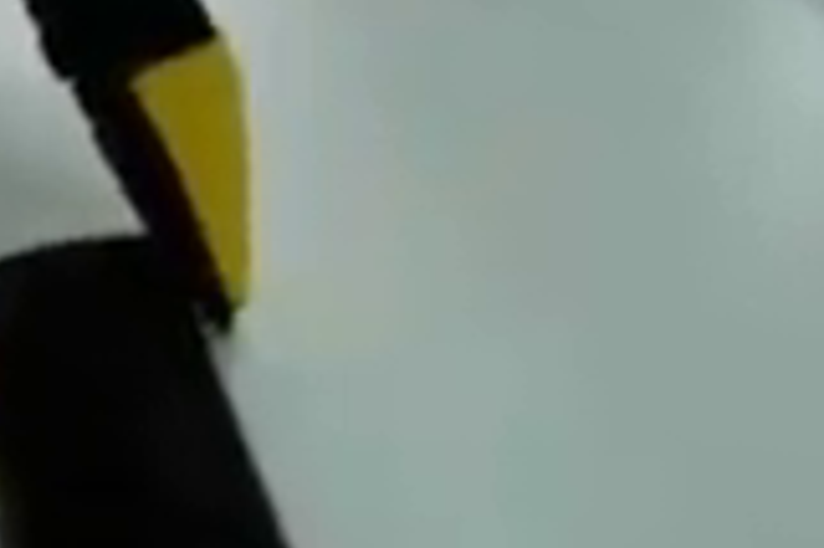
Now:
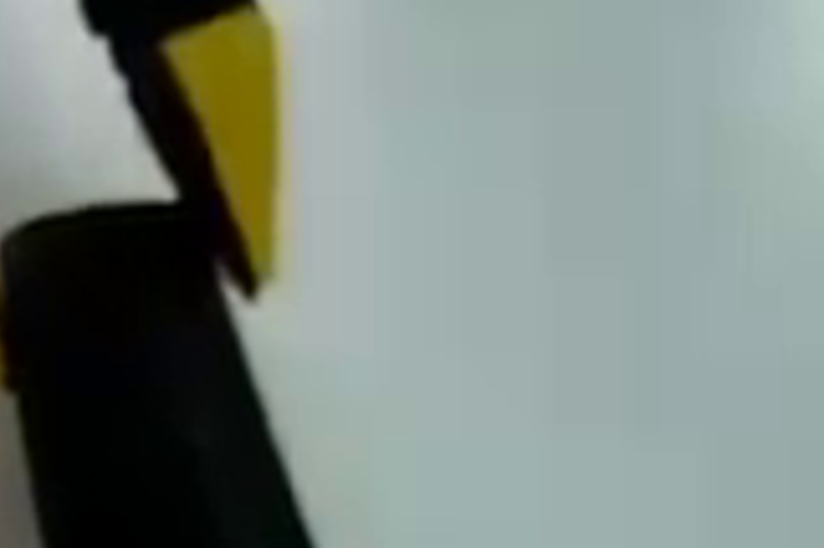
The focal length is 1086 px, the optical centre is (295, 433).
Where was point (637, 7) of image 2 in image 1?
out of view
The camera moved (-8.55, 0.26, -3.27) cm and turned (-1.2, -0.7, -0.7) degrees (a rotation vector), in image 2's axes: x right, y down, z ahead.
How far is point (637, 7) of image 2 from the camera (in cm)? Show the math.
Match in image 1: out of view, so can't triangulate
Estimated depth ≈ 33.1 cm
